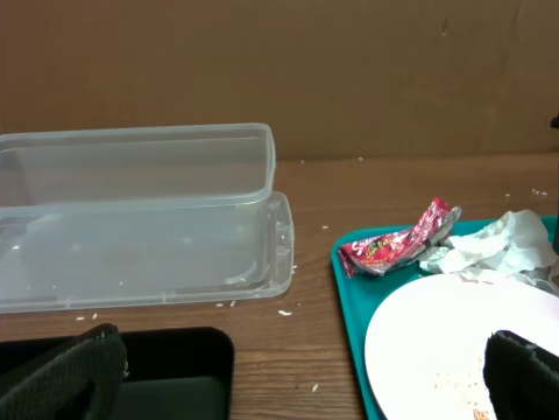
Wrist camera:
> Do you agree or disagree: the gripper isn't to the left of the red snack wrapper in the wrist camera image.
disagree
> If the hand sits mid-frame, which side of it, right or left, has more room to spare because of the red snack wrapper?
left
